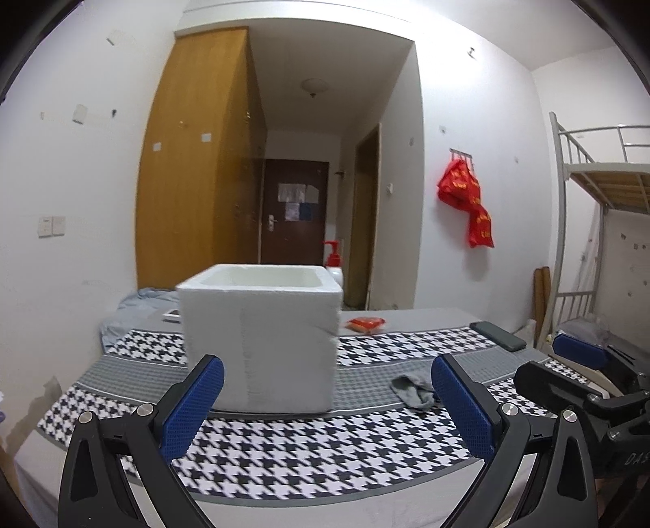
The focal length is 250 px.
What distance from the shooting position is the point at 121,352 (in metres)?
0.345

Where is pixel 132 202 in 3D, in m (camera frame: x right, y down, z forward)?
(-1.242, -0.517, 1.181)

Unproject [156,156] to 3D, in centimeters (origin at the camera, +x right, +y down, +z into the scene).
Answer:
(-109.1, -80.8, 117.8)

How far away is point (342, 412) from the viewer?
0.954 feet

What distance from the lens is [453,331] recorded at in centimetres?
56.2

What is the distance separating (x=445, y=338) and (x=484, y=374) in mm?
164

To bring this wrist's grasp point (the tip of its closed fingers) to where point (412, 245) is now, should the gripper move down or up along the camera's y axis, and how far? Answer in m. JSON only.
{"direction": "up", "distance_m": 0.285}

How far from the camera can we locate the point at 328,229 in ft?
13.108

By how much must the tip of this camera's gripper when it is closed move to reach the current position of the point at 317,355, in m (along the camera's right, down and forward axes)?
(-0.010, 0.045, 0.134)

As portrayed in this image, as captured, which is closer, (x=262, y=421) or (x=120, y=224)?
(x=262, y=421)

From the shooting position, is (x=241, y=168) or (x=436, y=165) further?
(x=241, y=168)

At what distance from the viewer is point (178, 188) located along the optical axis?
1.260 m

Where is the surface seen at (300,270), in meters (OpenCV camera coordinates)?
(-0.041, -0.020, 0.398)

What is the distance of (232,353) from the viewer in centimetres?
24.9

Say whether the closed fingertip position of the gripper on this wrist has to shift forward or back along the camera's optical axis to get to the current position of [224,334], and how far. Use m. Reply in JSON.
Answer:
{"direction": "forward", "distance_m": 0.113}

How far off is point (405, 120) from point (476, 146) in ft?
1.860

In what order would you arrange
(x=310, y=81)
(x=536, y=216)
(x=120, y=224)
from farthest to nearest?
(x=310, y=81) > (x=536, y=216) > (x=120, y=224)

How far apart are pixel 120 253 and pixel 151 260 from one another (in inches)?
9.27

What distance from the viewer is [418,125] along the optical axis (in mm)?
1372

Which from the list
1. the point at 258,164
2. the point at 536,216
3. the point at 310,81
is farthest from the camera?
the point at 258,164

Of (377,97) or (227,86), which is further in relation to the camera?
(377,97)

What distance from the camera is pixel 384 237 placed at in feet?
6.678

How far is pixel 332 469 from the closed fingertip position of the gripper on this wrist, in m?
0.166

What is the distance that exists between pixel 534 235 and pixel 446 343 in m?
2.034

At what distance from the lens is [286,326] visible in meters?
0.252

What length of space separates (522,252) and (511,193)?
51.0 cm

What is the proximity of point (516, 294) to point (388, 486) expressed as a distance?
2206mm
